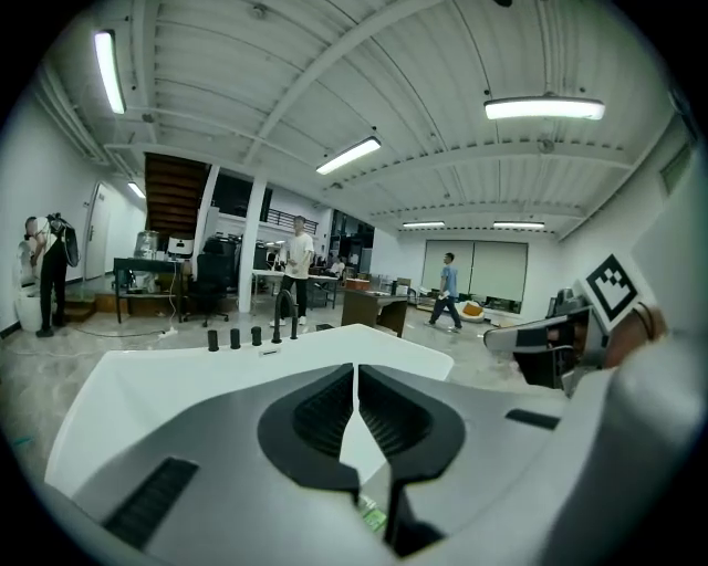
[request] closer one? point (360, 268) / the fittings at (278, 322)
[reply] The fittings at (278, 322) is closest.
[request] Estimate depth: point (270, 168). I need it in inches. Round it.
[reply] The depth is 110 in.
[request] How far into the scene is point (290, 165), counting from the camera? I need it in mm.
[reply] Approximately 2808 mm.
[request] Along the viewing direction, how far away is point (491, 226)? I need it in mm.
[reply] 4096 mm, roughly.
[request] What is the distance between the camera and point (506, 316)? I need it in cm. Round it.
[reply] It's about 413 cm away.
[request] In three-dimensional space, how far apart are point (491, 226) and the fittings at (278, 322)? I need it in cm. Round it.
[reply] I'd say 600 cm.
